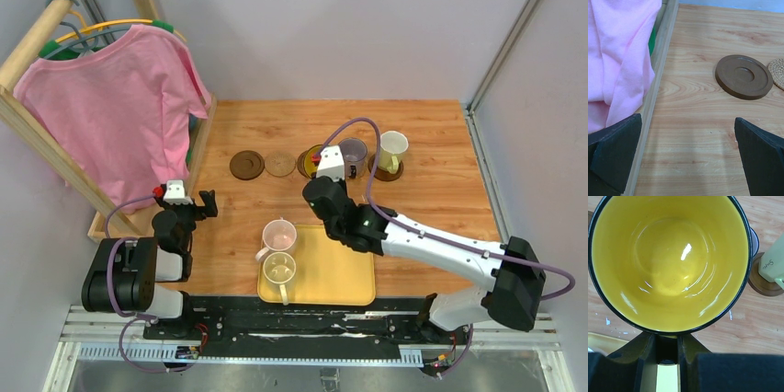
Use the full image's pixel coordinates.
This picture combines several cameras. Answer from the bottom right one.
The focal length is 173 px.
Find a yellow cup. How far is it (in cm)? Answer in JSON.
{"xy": [668, 262], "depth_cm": 13.0}
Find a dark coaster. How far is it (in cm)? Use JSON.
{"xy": [763, 284], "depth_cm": 38.7}
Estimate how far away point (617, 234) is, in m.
0.105
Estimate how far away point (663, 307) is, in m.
0.119
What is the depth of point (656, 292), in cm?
12.9
